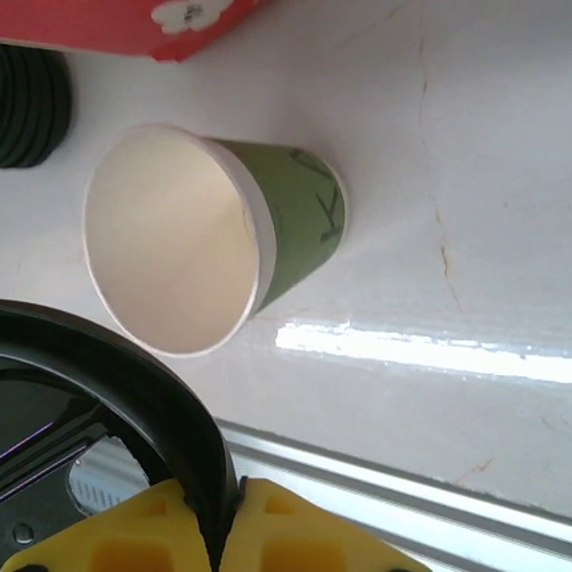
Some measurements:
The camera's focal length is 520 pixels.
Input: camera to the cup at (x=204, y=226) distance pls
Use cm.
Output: It's roughly 27.2 cm from the lens.
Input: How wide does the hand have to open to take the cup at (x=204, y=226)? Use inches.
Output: My estimate is 4.1 in.
